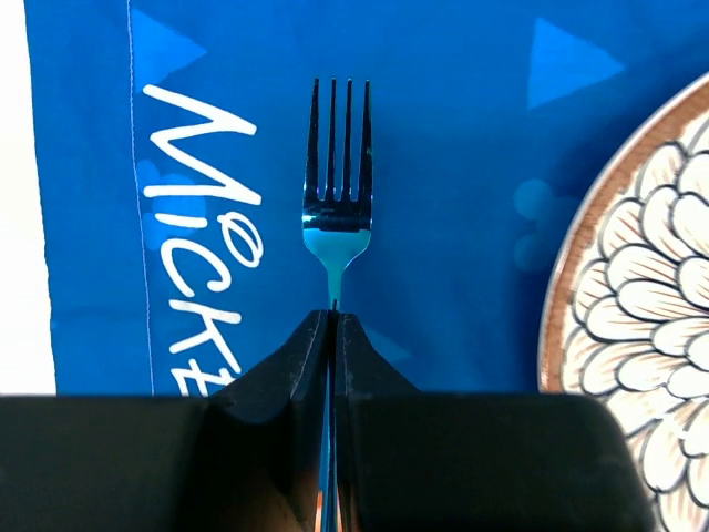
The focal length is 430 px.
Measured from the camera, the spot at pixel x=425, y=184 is 0.17 m away.
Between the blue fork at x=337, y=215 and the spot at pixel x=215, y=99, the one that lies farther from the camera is the spot at pixel x=215, y=99.
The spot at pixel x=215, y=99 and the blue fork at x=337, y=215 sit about 0.07 m from each other.
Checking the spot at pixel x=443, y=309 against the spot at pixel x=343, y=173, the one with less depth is the spot at pixel x=343, y=173.
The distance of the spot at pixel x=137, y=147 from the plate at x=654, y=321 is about 0.22 m.
